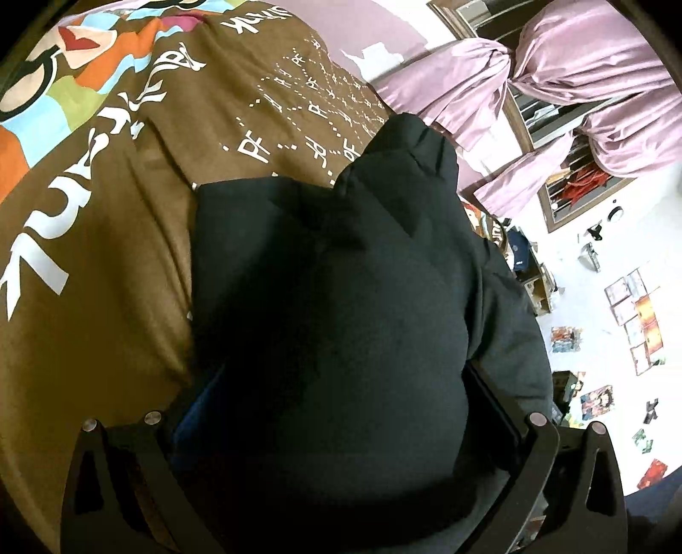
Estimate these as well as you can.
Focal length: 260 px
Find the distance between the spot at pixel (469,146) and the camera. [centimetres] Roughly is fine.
89cm
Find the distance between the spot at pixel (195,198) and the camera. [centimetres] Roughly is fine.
14cm
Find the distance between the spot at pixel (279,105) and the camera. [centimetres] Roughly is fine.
24cm
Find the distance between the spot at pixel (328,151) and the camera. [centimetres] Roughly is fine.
25cm
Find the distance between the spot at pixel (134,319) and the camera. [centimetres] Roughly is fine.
9cm
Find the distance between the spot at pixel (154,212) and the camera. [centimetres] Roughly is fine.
12cm
